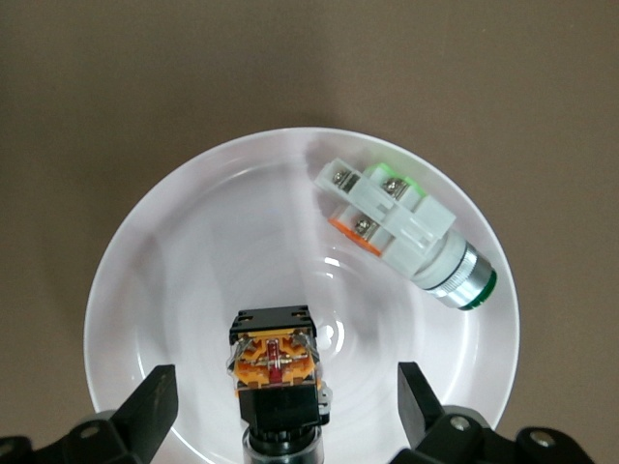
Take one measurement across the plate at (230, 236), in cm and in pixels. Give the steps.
Real size: about 17.8 cm
Opposite edges: (89, 295), (515, 295)
Apparent size = 515 - 89 = 426 px
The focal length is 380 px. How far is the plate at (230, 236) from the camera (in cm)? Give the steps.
Distance = focal length * real size / apparent size = 380 * 17.8 / 426 = 15.9 cm
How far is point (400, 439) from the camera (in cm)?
17.9
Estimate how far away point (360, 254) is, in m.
0.17
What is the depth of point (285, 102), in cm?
16.5
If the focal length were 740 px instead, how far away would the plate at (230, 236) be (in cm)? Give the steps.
Distance = focal length * real size / apparent size = 740 * 17.8 / 426 = 30.9 cm
